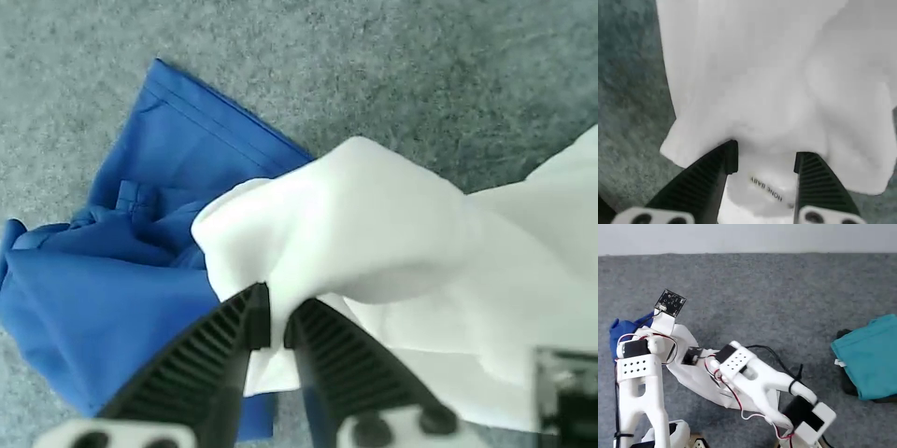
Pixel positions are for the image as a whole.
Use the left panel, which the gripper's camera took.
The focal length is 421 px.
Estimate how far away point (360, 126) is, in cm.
21.1
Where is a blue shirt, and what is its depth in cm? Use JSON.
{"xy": [113, 271], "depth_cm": 16.2}
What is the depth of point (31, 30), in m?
0.268
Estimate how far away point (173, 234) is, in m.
0.189
